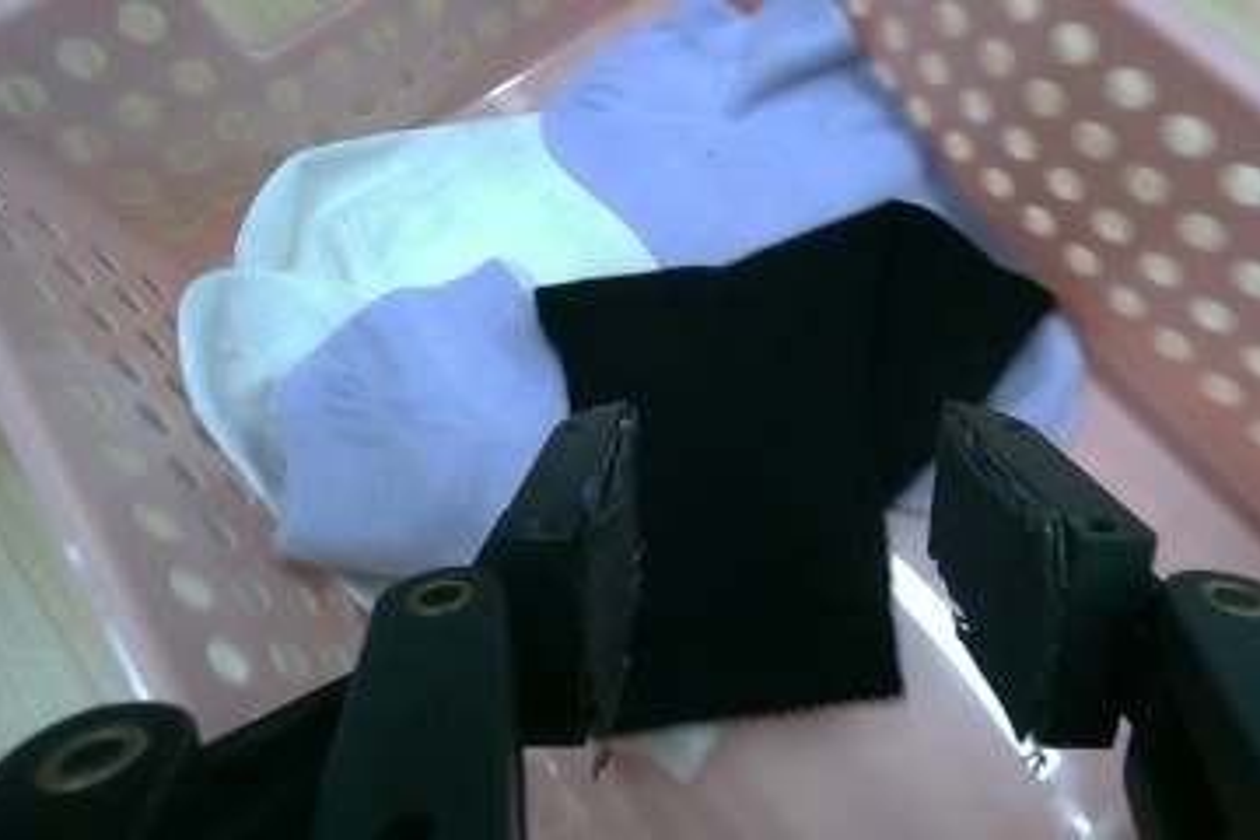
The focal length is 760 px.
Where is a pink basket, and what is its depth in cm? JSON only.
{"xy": [1244, 260], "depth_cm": 15.5}
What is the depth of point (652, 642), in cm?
17.1
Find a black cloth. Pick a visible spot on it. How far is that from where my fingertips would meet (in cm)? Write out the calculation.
Where the fingertips would meet: pixel (779, 463), depth ≈ 11.2 cm
Black cloth: pixel (789, 358), depth ≈ 18.5 cm
Ahead = object depth − fingertip depth = 18.5 − 11.2 = 7.3 cm
Right of the fingertips ≈ 0.8 cm
Down from the fingertips ≈ -2.1 cm
Total distance = √(ahead² + right² + down²) = √(7.3² + 0.8² + (-2.1)²) = 7.6 cm
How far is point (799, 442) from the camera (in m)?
0.181
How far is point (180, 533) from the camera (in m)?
0.137
